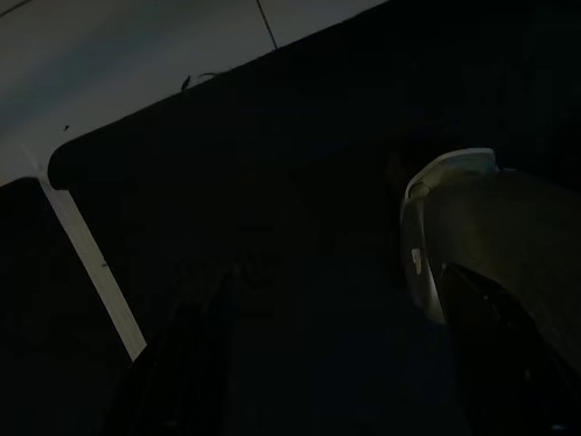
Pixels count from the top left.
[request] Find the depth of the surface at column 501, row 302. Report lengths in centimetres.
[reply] 8.3
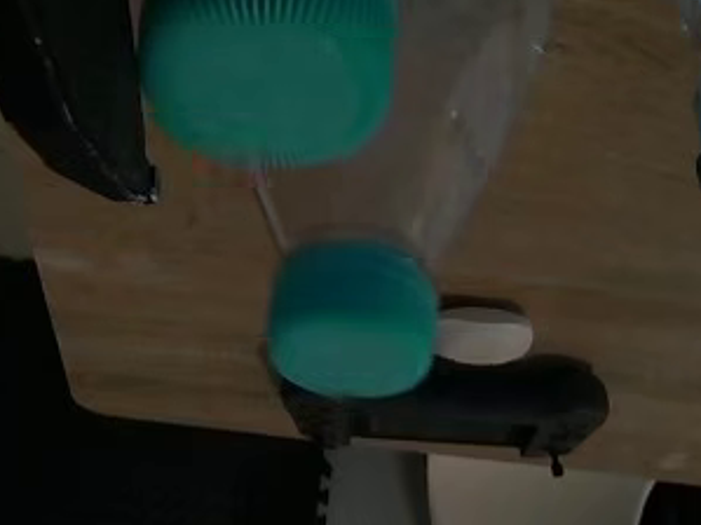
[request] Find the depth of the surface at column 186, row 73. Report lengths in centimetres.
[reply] 9.9
